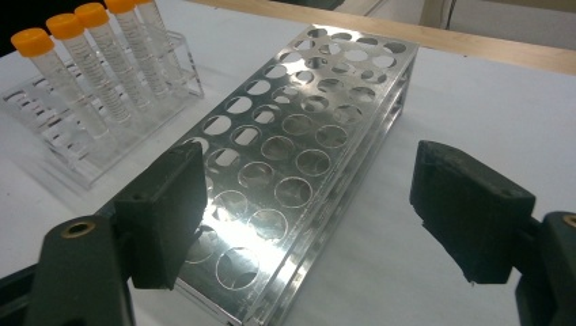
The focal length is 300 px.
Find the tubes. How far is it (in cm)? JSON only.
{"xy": [88, 68], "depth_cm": 23.6}
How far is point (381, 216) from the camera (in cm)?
22.3
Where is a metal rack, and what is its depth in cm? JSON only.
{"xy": [299, 146], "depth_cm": 17.6}
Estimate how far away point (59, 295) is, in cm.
4.9
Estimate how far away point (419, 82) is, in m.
0.33
